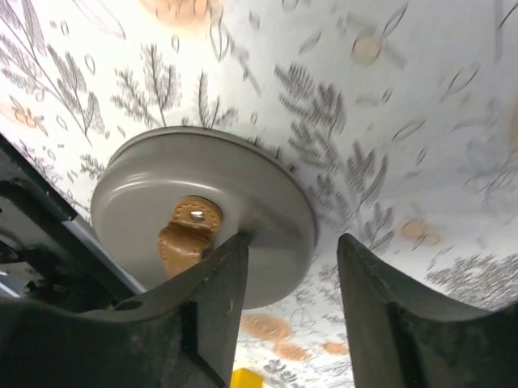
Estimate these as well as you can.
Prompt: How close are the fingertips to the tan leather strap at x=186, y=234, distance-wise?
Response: About 0.044 metres straight-line.

